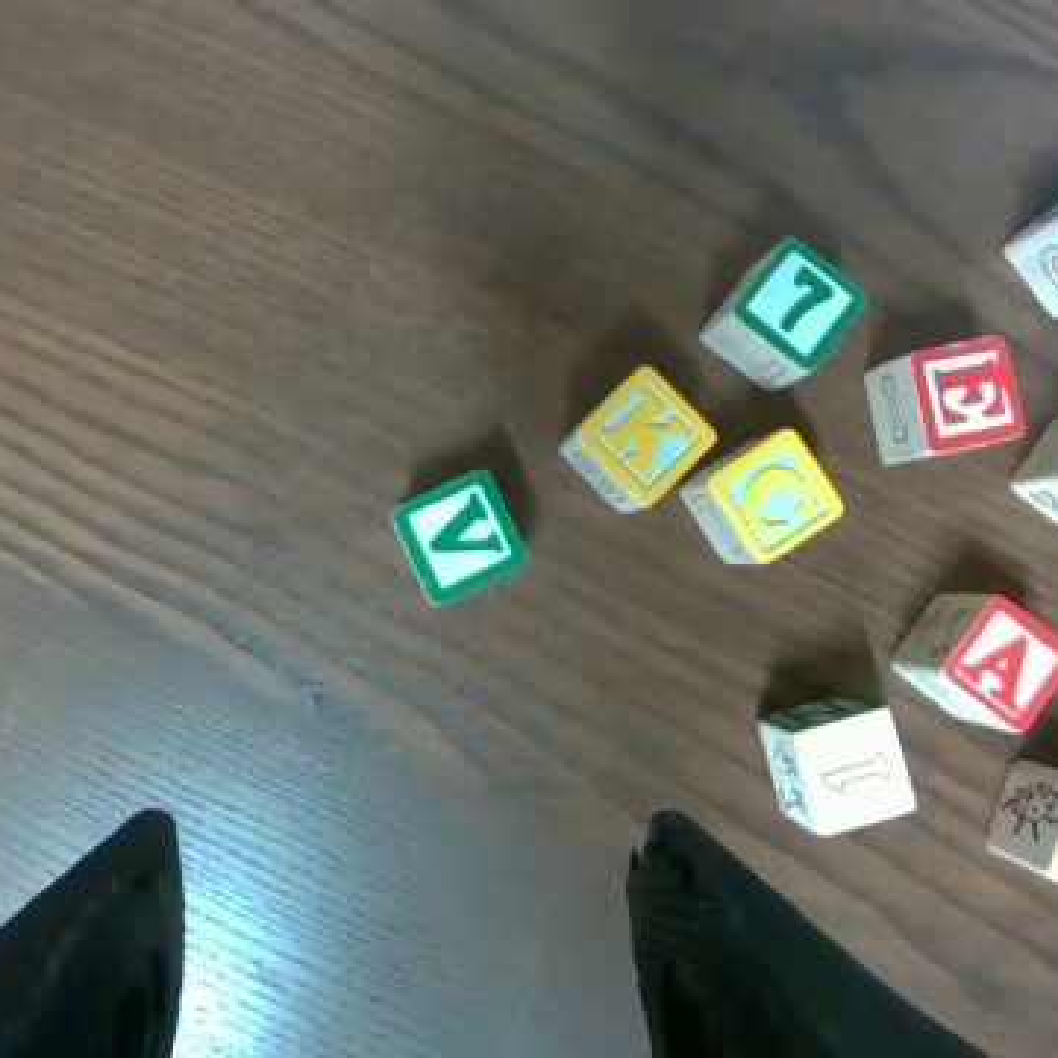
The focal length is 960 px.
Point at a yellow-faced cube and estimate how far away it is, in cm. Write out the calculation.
Position in the image: (639, 442)
Edge pixels: (595, 486), (680, 401)
Size in the image = √((680 - 595)² + (486 - 401)²) = 120 px
True size ≈ 3.4 cm
Depth = focal length · true size / size in the image = 960 · 3.4 / 120 = 27.2 cm
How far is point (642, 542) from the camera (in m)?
0.300
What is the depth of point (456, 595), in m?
0.269
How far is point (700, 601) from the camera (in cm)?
29.9
